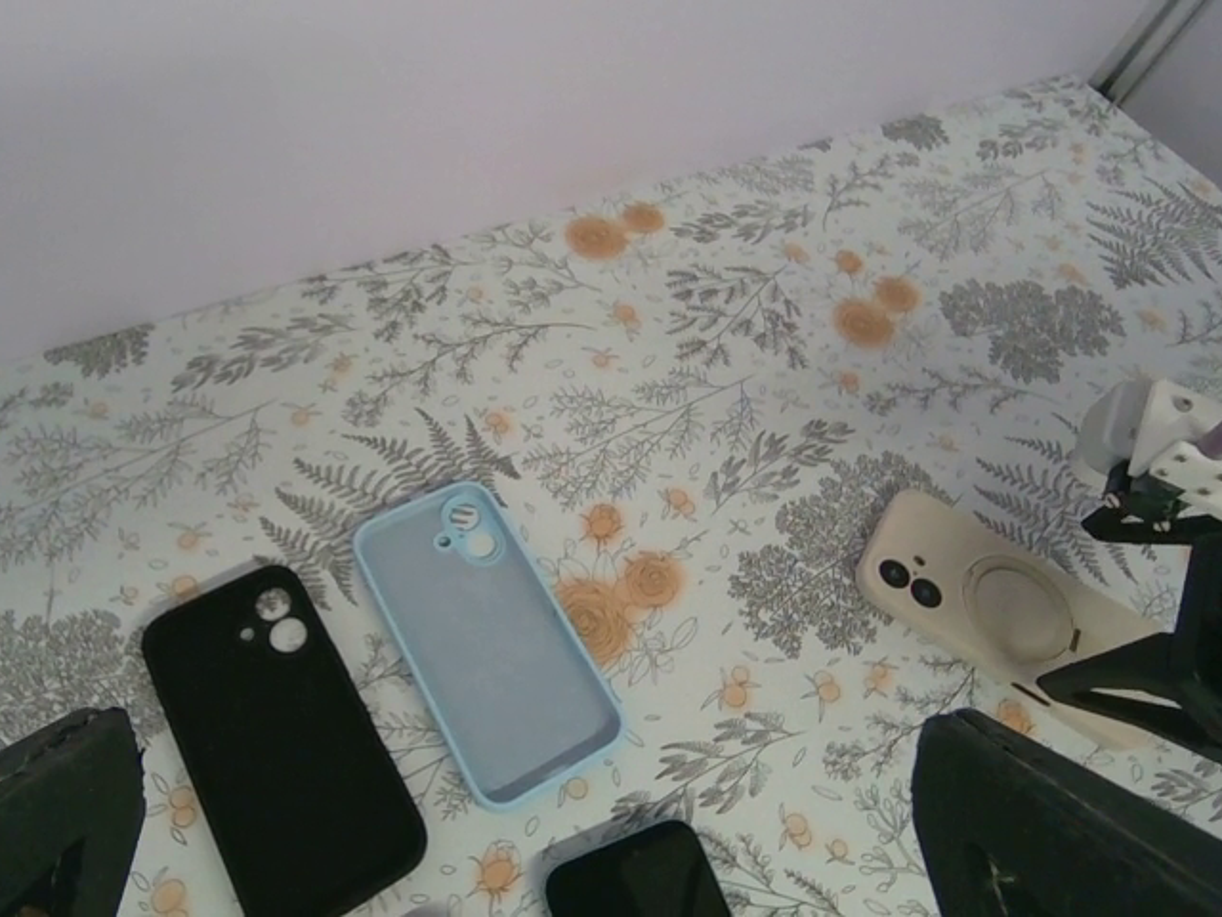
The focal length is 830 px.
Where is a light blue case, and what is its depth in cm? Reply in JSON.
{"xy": [506, 677], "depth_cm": 38.5}
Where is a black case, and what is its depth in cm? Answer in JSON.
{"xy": [316, 822], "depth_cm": 34.1}
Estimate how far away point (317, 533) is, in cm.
41.6
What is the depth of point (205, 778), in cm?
34.4
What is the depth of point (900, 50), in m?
0.585
